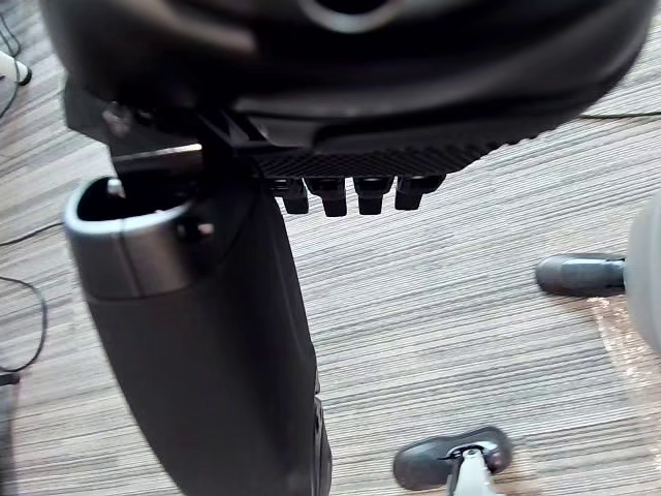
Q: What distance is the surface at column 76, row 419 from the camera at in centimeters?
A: 69.3
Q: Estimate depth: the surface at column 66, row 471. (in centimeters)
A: 68.4
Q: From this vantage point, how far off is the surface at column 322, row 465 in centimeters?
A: 9.8
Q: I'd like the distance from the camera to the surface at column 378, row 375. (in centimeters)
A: 54.8
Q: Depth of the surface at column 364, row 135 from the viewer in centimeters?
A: 5.2
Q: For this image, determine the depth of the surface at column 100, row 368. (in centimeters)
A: 69.3
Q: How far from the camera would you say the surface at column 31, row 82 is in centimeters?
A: 89.0
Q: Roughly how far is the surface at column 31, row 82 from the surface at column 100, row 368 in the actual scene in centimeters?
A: 86.6
